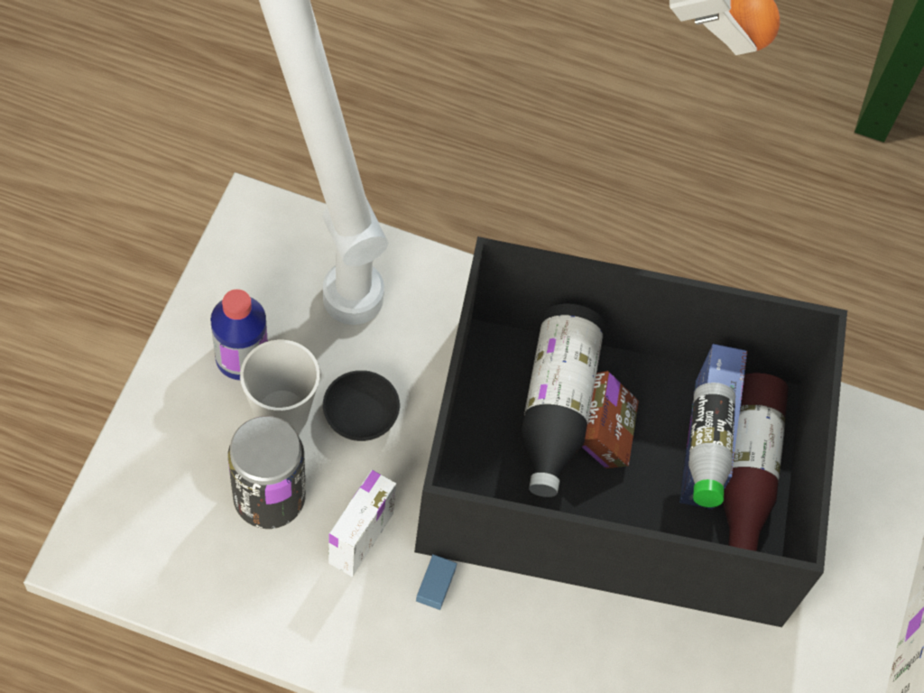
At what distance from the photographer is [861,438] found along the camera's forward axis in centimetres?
189.8

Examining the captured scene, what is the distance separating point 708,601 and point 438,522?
0.984 feet

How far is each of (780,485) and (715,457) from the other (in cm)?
19.0

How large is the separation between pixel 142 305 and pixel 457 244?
52.8cm

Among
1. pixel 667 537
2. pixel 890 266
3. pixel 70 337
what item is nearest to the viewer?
pixel 667 537

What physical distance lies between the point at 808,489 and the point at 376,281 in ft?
1.746

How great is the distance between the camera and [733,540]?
178.5 cm

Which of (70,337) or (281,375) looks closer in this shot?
(281,375)

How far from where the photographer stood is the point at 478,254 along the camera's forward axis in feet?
5.828

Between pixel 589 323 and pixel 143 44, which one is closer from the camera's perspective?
pixel 589 323

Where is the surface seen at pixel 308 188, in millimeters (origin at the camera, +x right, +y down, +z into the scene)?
(-260, -268, 2836)

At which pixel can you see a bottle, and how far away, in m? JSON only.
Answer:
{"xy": [560, 392], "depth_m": 1.768}

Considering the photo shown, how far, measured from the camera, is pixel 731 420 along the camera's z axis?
1743 mm

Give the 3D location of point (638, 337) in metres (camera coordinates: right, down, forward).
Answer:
(0.199, -0.010, 1.896)

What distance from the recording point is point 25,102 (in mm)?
2875

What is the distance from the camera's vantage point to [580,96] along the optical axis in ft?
9.729

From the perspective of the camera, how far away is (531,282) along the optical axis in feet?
6.018

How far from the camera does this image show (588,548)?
5.558ft
